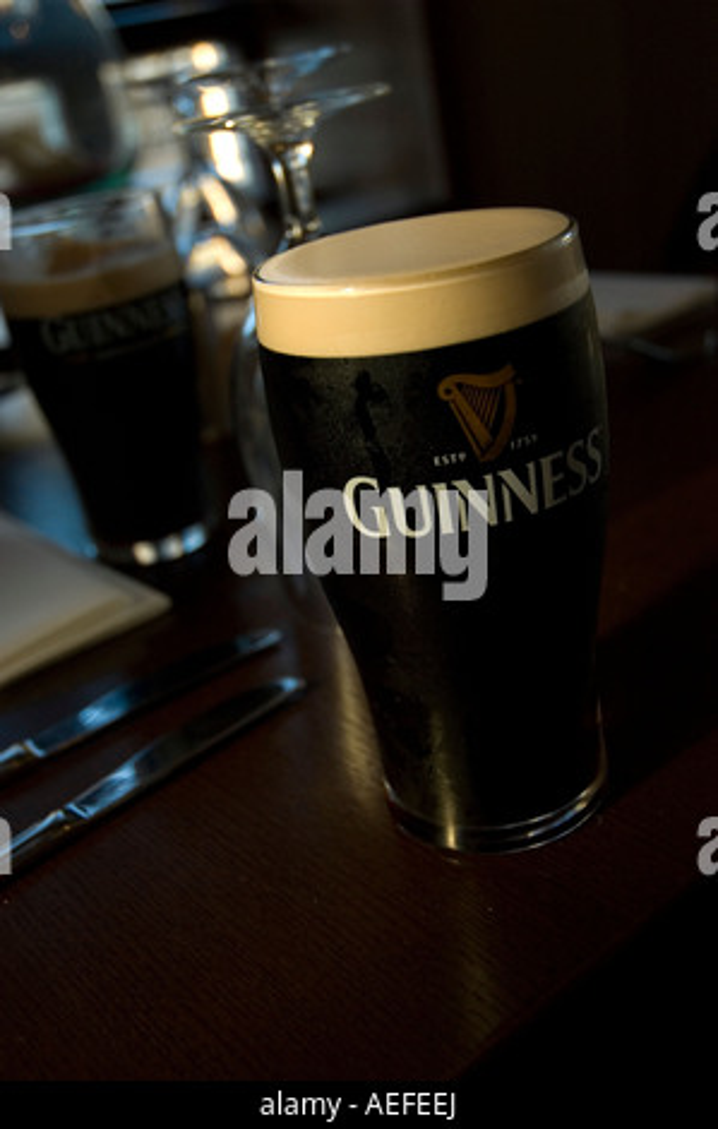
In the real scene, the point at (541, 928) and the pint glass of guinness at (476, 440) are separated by 133 mm, point to point.
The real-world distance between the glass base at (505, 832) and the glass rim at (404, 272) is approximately 165 mm.
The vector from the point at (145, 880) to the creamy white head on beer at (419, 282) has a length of 204 mm.
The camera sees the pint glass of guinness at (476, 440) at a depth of 437 mm.
